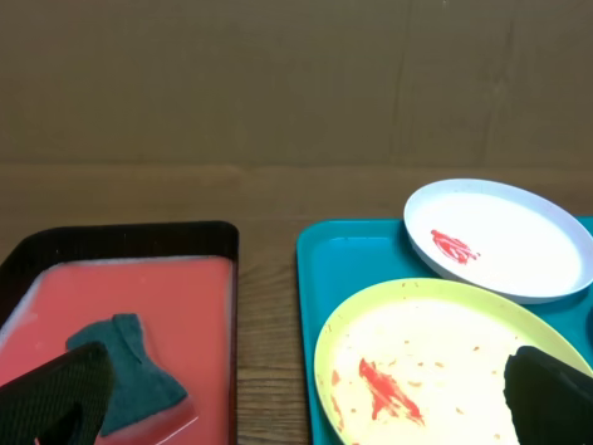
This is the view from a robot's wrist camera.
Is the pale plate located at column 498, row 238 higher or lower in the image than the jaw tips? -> The pale plate located at column 498, row 238 is higher in the image.
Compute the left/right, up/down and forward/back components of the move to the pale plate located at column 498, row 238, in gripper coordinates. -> In the gripper frame, the offset from the fingertips to the pale plate located at column 498, row 238 is 199 mm right, 136 mm down and 311 mm forward.
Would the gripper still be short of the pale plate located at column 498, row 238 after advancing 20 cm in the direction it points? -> Yes.
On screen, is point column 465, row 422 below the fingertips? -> Yes.
